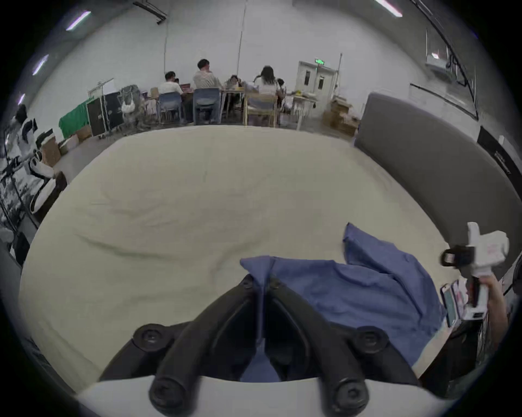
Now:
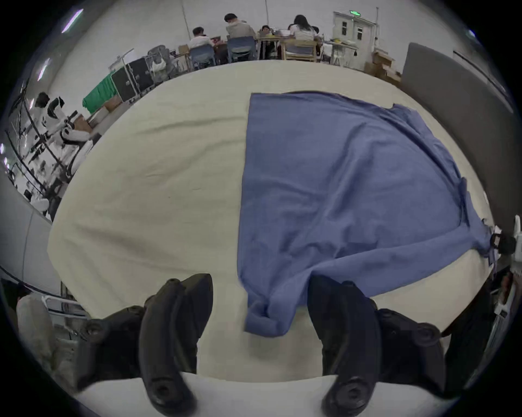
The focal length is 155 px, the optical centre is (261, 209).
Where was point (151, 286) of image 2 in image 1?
out of view
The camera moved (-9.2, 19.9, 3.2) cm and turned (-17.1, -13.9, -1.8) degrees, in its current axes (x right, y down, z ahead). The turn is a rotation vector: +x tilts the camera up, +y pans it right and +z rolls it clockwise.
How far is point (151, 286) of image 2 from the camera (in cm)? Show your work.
Same point in image 1: out of view, so can't triangulate
Estimated depth ≈ 14.5 cm
